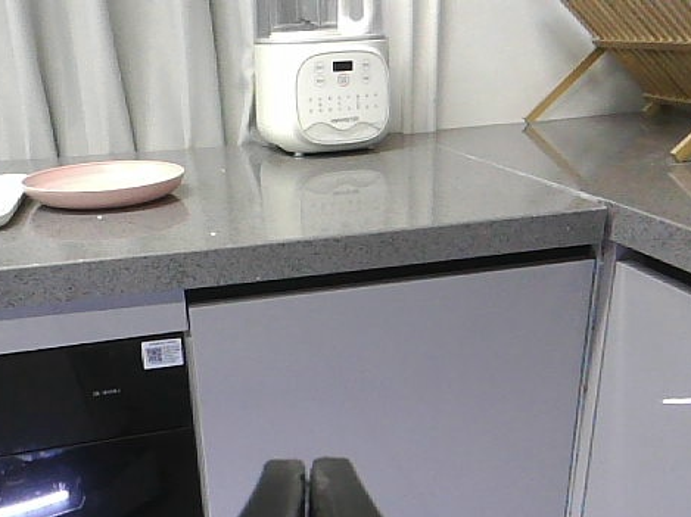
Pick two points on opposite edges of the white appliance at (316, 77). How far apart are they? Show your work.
Physical size ≈ 21.0 cm
Opposite edges: (257, 77), (388, 77)
Size in pixels = 388 − 257 = 131 px
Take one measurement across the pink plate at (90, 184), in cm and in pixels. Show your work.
Physical size ≈ 19.1 cm
Opposite edges: (22, 184), (177, 184)
Size in pixels = 177 − 22 = 155 px
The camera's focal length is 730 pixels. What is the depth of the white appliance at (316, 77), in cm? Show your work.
Distance = focal length × physical size ÷ size in pixels = 730 × 21.0 ÷ 131 = 117.0 cm
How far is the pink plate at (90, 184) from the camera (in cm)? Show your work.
Distance = focal length × physical size ÷ size in pixels = 730 × 19.1 ÷ 155 = 90.0 cm
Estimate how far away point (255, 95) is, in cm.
122.7
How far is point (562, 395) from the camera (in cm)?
89.0
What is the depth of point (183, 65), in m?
1.226
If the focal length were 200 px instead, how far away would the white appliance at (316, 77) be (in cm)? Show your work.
Distance = focal length × physical size ÷ size in pixels = 200 × 21.0 ÷ 131 = 32.1 cm
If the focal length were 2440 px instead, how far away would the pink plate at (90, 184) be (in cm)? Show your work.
Distance = focal length × physical size ÷ size in pixels = 2440 × 19.1 ÷ 155 = 300.7 cm
